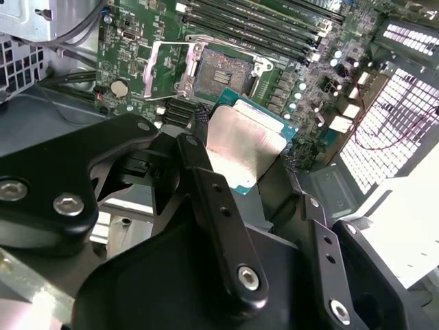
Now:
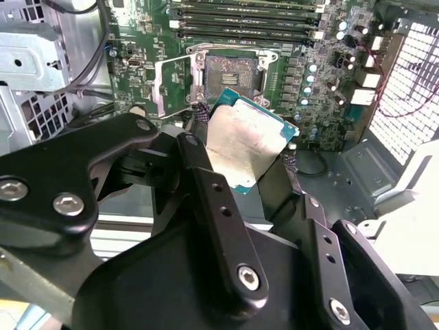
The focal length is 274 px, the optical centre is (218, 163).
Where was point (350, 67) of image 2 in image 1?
[335, 93]
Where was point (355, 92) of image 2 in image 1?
[335, 118]
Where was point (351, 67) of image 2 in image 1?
[336, 94]
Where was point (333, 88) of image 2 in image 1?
[316, 109]
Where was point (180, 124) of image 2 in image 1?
[163, 109]
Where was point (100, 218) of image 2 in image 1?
hidden
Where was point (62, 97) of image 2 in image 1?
[38, 51]
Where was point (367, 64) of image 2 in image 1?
[350, 95]
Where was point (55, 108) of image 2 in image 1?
[28, 61]
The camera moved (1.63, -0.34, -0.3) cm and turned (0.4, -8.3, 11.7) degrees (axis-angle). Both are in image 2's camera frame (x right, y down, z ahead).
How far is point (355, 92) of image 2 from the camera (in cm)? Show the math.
Same point in image 1: (335, 118)
Lens distortion: small
Without the rotation = (335, 118) rotated by (-0.4, 8.3, -11.7) degrees = (372, 88)
Disparity in x = 372 - 355 = 17 px
Pixels from centre = 372 - 218 = 154 px
Depth = (focal length * move right - pixels from centre * move ahead) / disparity = (274 * 1.63 - 154 * (-0.3)) / 17 = (446.62 - (-46.2)) / 17 = 492.82 / 17 = 29.0 cm
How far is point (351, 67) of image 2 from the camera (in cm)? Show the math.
Same point in image 1: (336, 94)
Lens distortion: small
Without the rotation = (336, 94) rotated by (-0.4, 8.3, -11.7) degrees = (368, 63)
Disparity in x = 368 - 351 = 17 px
Pixels from centre = 368 - 218 = 150 px
Depth = (focal length * move right - pixels from centre * move ahead) / disparity = (274 * 1.63 - 150 * (-0.3)) / 17 = (446.62 - (-45)) / 17 = 491.62 / 17 = 28.9 cm
